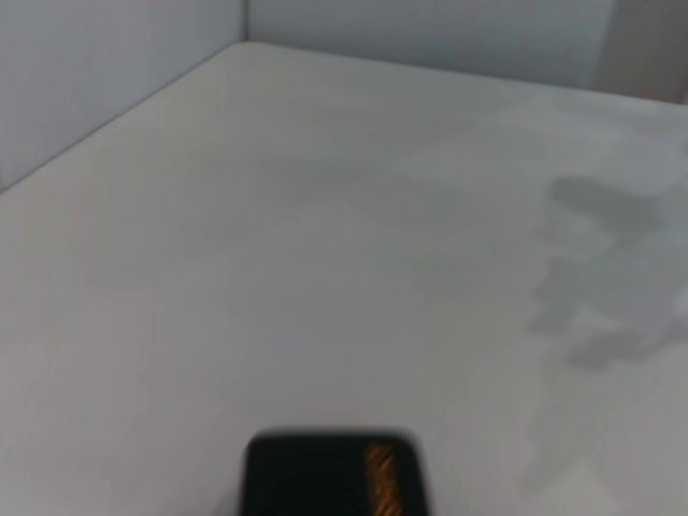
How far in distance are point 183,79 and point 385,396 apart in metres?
0.433

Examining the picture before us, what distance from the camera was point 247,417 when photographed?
0.963 ft

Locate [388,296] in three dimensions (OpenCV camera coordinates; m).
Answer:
(0.029, 0.020, 0.371)

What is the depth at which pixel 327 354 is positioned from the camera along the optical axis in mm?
329

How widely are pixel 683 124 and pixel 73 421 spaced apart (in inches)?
22.59

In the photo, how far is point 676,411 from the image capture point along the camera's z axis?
12.22 inches

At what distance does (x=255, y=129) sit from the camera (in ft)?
1.786

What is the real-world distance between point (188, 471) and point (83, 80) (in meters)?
0.334

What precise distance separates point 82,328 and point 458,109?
40.4 cm

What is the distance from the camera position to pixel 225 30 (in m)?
0.706

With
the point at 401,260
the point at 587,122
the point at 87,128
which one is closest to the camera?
the point at 401,260

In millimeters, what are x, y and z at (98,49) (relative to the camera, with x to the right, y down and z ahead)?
(-179, -159, 498)

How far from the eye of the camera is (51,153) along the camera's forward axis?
47.0cm

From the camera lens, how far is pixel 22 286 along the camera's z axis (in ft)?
1.177

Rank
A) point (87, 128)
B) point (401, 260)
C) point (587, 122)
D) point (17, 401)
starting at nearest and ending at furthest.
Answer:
point (17, 401) < point (401, 260) < point (87, 128) < point (587, 122)

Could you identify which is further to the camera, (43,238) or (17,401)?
(43,238)

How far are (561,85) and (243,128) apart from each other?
376 mm

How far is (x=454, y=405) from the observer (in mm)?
307

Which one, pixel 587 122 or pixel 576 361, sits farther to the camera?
pixel 587 122

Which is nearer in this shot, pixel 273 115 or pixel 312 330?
pixel 312 330

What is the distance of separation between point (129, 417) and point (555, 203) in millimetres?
325

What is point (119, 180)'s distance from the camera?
460 mm

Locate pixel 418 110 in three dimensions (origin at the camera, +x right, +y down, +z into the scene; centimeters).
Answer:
(7.5, -13.8, 59.9)
